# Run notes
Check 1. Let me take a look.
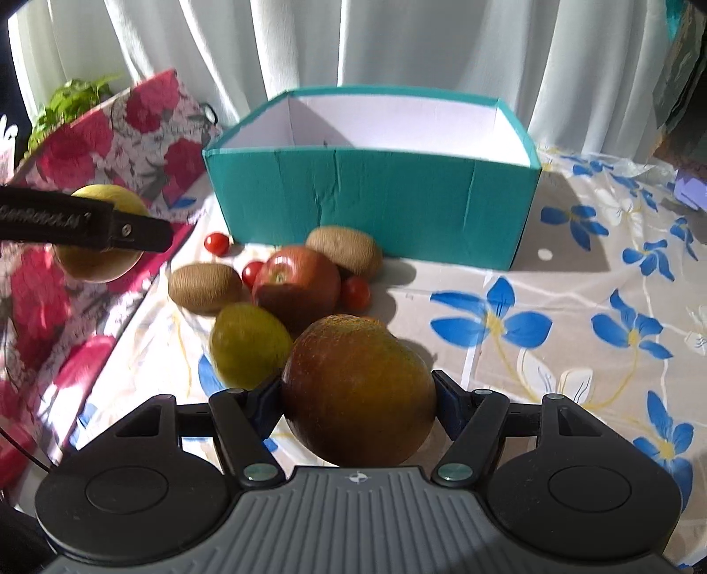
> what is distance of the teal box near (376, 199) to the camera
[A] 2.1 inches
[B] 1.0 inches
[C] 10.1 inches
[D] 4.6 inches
[C] 10.1 inches
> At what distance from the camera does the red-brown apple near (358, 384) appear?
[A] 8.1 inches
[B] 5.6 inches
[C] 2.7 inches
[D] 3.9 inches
[D] 3.9 inches
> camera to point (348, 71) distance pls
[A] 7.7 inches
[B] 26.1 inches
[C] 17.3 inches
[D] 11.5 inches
[C] 17.3 inches
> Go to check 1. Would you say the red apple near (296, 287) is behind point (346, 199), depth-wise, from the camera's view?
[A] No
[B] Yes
[A] No
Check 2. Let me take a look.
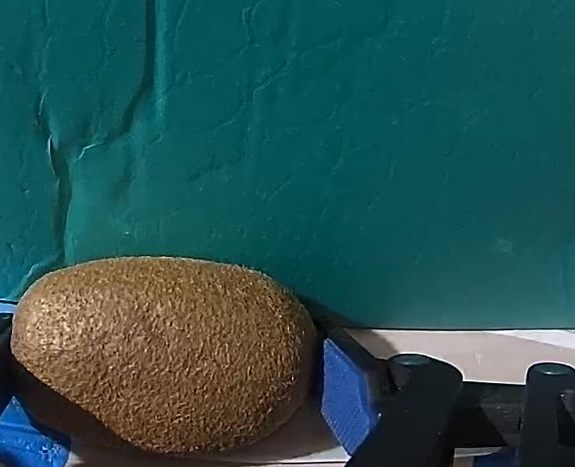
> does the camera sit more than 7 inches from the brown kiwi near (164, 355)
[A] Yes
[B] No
[B] No
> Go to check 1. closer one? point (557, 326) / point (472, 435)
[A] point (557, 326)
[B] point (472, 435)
[B] point (472, 435)
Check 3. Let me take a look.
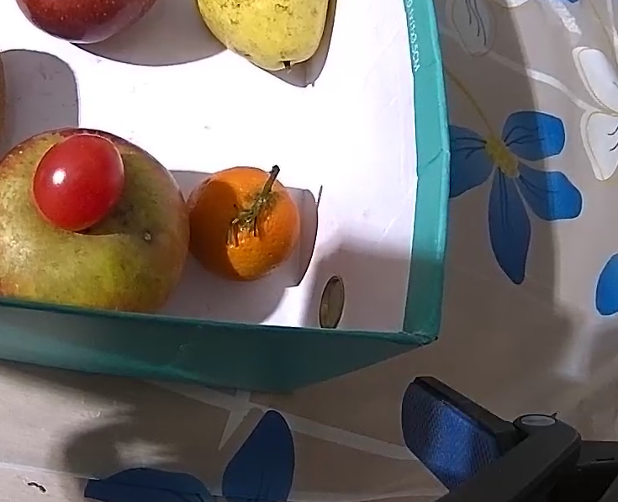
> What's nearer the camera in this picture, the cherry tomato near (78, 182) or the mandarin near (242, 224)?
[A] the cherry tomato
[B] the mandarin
[A] the cherry tomato
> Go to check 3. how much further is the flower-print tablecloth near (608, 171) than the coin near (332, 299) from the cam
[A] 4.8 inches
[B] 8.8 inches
[A] 4.8 inches
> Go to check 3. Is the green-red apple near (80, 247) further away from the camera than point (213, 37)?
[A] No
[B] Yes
[A] No
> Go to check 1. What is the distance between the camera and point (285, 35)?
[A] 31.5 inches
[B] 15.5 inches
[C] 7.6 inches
[B] 15.5 inches
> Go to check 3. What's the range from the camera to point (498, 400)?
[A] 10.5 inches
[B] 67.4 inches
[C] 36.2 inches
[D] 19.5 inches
[A] 10.5 inches
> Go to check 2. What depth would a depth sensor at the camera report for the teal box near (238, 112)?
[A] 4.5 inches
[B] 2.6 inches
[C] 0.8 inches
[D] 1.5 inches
[A] 4.5 inches
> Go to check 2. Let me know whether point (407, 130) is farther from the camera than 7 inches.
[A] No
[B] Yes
[A] No
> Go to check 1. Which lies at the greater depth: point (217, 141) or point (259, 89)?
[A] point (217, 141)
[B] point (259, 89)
[B] point (259, 89)
